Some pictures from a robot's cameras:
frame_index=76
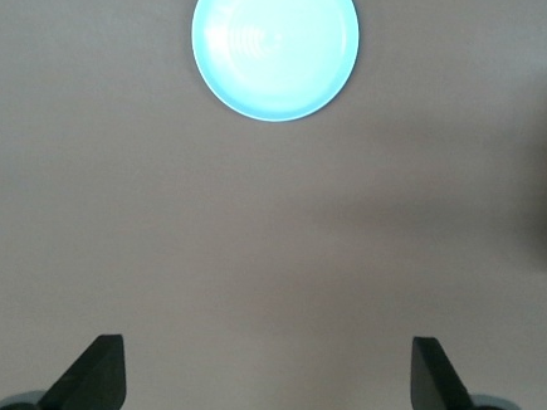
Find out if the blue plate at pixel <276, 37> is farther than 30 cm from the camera Yes.
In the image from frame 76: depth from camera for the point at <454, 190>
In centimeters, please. 58.4
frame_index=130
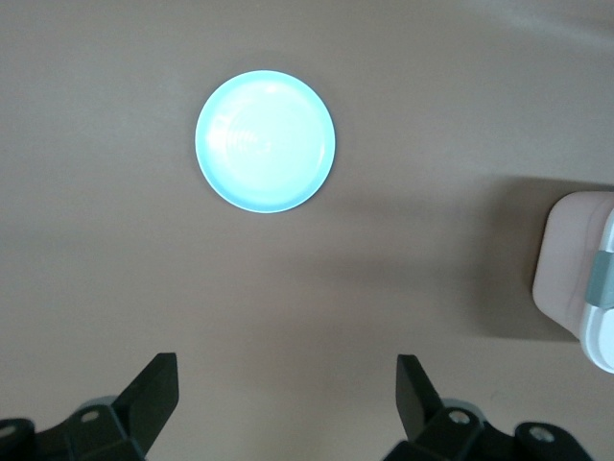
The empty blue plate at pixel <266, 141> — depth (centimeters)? 50.5
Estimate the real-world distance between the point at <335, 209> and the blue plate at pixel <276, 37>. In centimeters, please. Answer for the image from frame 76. 21.5
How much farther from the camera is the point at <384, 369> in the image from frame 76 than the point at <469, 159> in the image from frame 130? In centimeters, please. 11.6
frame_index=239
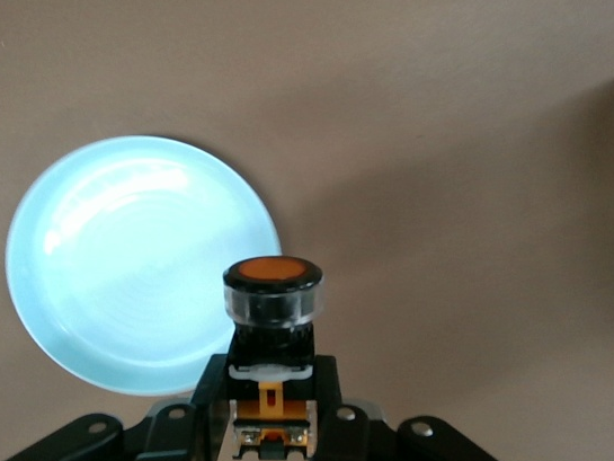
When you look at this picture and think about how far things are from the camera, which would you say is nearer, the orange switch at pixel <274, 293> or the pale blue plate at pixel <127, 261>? orange switch
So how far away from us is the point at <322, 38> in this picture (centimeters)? 30.9
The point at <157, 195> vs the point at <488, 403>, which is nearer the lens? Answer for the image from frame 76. point at <488, 403>
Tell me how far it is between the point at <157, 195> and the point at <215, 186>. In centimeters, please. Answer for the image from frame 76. 7.2
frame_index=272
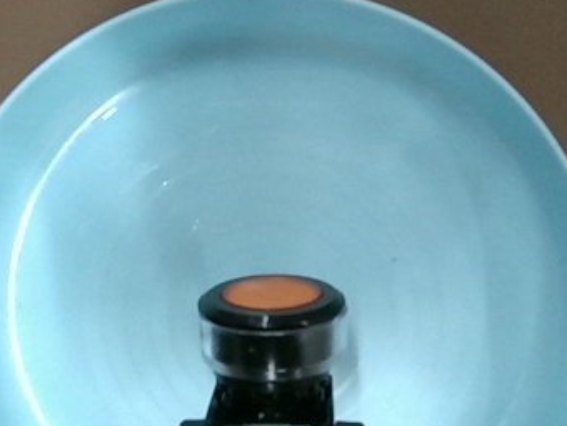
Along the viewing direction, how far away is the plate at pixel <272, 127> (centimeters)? 17.9
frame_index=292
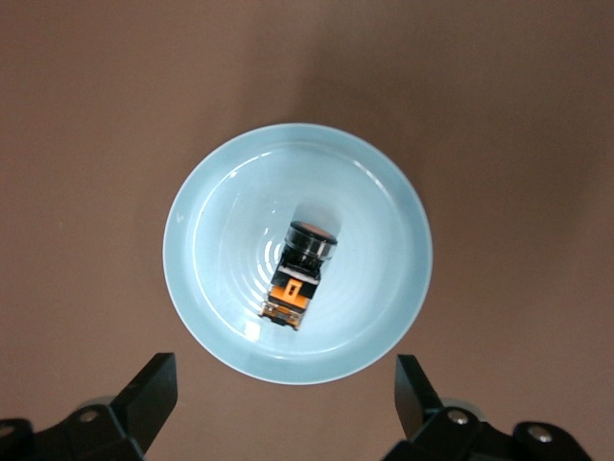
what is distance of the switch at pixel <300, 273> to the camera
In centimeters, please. 23.9
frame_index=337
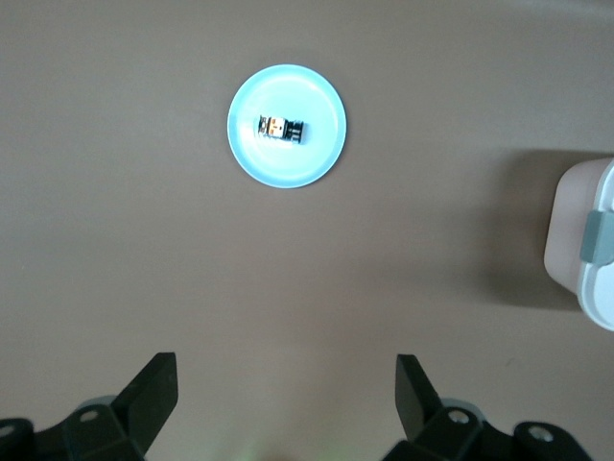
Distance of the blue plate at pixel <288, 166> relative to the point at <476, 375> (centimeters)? 48.5
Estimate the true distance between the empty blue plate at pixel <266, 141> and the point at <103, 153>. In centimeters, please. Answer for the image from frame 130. 22.0
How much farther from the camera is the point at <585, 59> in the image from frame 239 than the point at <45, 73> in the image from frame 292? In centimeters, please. 8.5
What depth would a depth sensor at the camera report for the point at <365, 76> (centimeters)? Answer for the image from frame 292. 25.2
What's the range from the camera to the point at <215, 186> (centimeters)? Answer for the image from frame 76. 59.7
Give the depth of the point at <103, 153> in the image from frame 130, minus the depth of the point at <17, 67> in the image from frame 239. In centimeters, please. 21.3
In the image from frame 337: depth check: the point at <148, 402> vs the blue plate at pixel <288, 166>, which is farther blue plate at pixel <288, 166>
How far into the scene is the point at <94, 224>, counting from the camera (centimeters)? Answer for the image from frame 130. 51.4
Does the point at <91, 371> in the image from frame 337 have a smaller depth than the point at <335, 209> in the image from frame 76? No.
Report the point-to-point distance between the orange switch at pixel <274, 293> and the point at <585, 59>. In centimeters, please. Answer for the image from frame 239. 34.2
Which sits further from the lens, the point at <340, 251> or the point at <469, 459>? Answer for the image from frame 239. point at <340, 251>
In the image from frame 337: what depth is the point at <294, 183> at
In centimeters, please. 59.2
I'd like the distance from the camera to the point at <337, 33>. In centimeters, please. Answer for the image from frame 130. 49.2
